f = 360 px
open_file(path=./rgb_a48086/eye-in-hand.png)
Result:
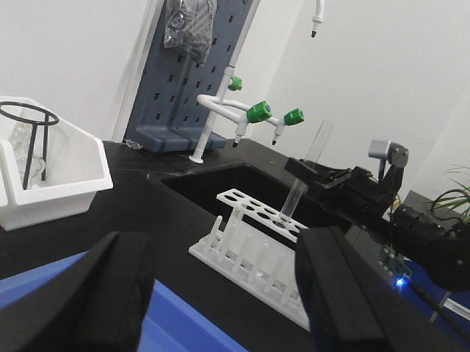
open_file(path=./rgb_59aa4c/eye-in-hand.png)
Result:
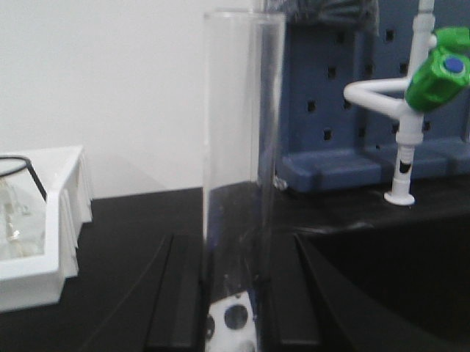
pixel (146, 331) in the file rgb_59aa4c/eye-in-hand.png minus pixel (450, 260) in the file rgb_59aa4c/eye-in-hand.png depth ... -481 millimetres.
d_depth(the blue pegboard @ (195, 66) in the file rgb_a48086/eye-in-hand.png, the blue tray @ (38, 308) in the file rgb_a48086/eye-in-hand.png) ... 979 millimetres.
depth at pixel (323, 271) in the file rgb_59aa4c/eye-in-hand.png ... 90 millimetres.
